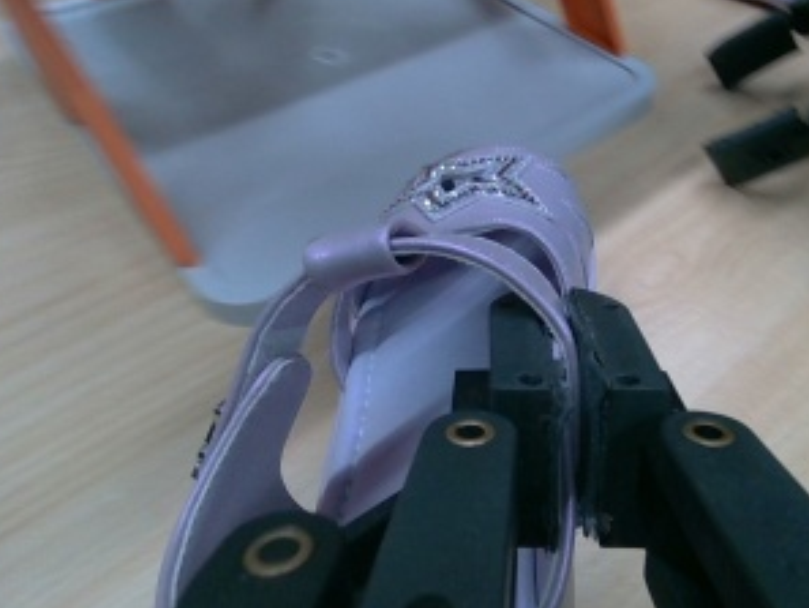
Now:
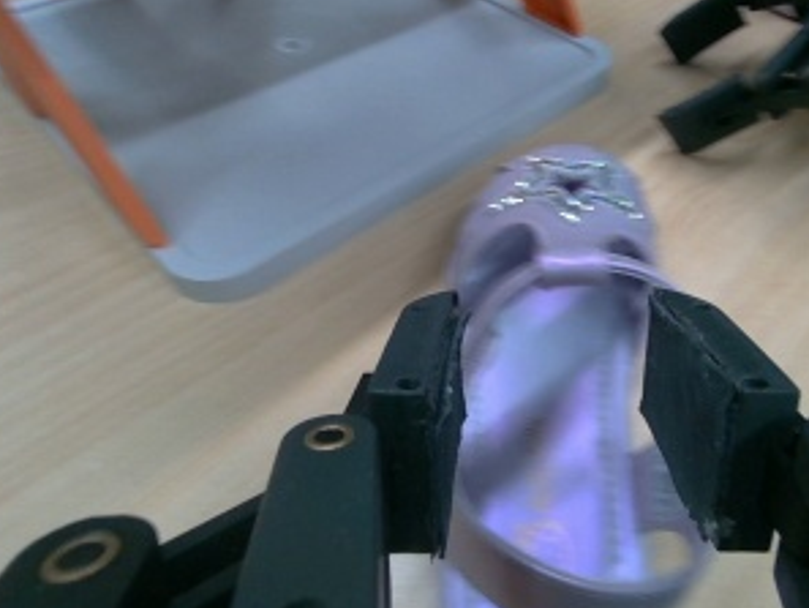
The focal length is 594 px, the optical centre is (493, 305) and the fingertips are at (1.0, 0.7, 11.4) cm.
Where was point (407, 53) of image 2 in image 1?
[444, 67]
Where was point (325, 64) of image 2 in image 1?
[361, 77]
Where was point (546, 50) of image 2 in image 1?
[587, 69]
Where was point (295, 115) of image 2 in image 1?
[327, 133]
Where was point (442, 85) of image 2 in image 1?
[479, 103]
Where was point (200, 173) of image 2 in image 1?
[231, 187]
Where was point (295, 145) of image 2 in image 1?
[327, 162]
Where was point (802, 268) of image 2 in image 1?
out of view
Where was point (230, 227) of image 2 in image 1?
[260, 247]
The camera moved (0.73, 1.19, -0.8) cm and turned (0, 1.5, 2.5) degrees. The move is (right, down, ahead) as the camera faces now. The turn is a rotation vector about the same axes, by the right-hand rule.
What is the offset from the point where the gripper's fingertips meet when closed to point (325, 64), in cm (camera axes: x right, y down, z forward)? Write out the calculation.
In image 1: (361, 77)
Lens distortion: small
With the camera's turn undone = (361, 77) rotated by (0, -1.5, -2.5) degrees = (335, 82)
Disparity in y = 82 - 64 = 18 px
Pixels from centre = 82 - 305 = -223 px
Depth = (focal length * move down - pixels from centre * move ahead) / disparity = (594 * 1.19 - (-223) * (-0.8)) / 18 = (706.86 - 178.4) / 18 = 528.46 / 18 = 29.4 cm
Right of the camera ~ -8.4 cm
Down from the camera ~ -12.1 cm
From the fingertips = (right, down, depth) - fingertips = (-8.4, -12.1, 29.4) - (1.0, 0.7, 11.4) = (-9.4, -12.8, 18.0) cm
Between the fingers? no
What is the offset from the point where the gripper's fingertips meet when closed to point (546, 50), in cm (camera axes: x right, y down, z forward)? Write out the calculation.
In image 1: (587, 69)
Lens distortion: small
With the camera's turn undone = (587, 69) rotated by (0, -1.5, -2.5) degrees = (561, 66)
Disparity in y = 66 - 50 = 16 px
Pixels from centre = 66 - 305 = -239 px
Depth = (focal length * move down - pixels from centre * move ahead) / disparity = (594 * 1.19 - (-239) * (-0.8)) / 16 = (706.86 - 191.2) / 16 = 515.66 / 16 = 32.2 cm
Right of the camera = (x - centre x) * depth / focal length = (546 - 493) * 32.2 / 594 = 2.9 cm
Down from the camera = (y - centre y) * depth / focal length = (50 - 305) * 32.2 / 594 = -13.8 cm
From the fingertips = (right, down, depth) - fingertips = (2.9, -13.8, 32.2) - (1.0, 0.7, 11.4) = (1.9, -14.5, 20.8) cm
Between the fingers? no
